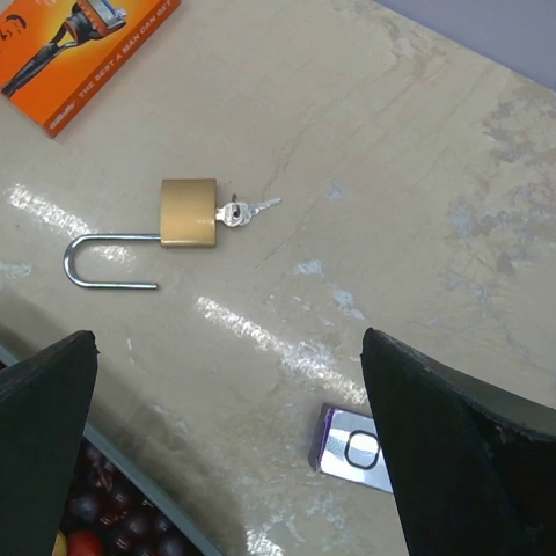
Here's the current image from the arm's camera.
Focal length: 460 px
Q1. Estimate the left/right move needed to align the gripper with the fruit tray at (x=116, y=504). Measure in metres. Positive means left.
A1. 0.080

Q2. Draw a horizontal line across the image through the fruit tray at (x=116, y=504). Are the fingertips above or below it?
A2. above

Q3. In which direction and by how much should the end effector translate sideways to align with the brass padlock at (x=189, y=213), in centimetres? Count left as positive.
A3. 3.4

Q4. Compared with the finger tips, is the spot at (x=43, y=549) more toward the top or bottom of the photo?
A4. bottom

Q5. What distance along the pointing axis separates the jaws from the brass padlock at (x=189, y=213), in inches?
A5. 7.8

